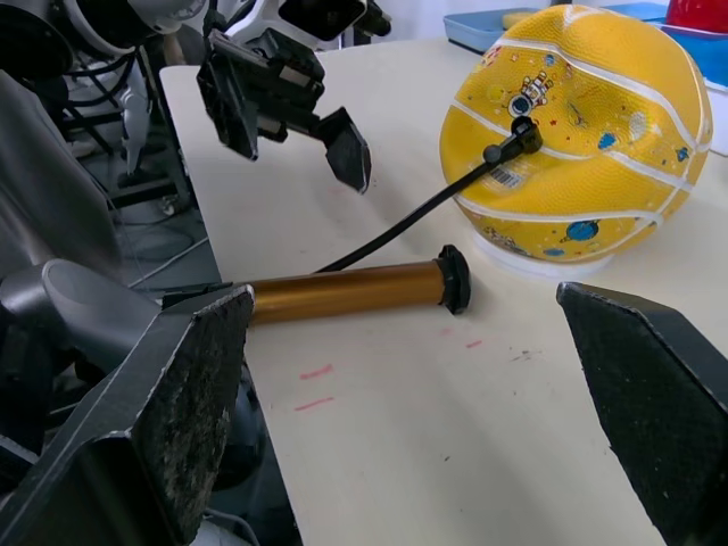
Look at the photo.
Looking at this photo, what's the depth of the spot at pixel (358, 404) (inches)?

About 9.7 in.

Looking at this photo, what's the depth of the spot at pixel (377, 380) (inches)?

About 10.1 in.

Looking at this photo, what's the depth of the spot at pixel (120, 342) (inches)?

About 16.3 in.

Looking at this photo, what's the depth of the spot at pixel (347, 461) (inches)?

About 8.7 in.

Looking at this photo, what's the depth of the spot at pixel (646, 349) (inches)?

About 2.8 in.

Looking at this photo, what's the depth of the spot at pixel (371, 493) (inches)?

About 8.2 in.

